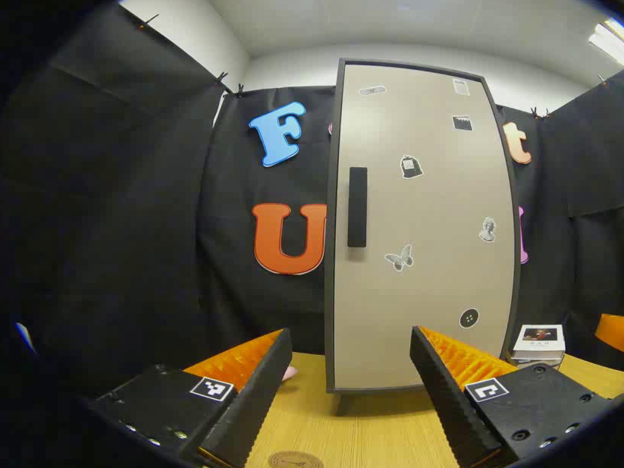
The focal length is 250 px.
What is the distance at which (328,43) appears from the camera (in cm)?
131.5

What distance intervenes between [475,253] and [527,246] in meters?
0.630

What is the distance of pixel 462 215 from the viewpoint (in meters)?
0.355

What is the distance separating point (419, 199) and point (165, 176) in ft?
2.684

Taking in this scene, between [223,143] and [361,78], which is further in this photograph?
[223,143]

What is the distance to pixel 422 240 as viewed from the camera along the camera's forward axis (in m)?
0.363

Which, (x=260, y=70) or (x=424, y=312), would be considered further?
(x=260, y=70)

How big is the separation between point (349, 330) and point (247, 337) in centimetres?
67.9

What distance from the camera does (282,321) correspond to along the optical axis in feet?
2.764

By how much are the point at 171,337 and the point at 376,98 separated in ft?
3.423

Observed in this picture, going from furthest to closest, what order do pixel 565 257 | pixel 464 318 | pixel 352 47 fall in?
pixel 352 47 → pixel 565 257 → pixel 464 318

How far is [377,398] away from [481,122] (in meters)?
0.783

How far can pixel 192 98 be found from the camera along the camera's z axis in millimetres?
759

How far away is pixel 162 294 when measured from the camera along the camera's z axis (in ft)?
2.385

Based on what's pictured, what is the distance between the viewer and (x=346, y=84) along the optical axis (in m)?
0.409

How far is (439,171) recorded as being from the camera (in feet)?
1.202

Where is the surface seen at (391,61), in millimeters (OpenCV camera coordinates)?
(161, -461, 411)

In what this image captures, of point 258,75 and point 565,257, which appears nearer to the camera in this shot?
point 565,257

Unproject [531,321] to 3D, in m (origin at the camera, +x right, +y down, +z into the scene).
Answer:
(0.845, 0.425, 0.612)

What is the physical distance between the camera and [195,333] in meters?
0.825

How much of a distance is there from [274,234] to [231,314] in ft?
1.354

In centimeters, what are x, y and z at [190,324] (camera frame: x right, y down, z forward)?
(-49.4, 39.6, 81.3)

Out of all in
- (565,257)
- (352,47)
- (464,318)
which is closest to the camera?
(464,318)
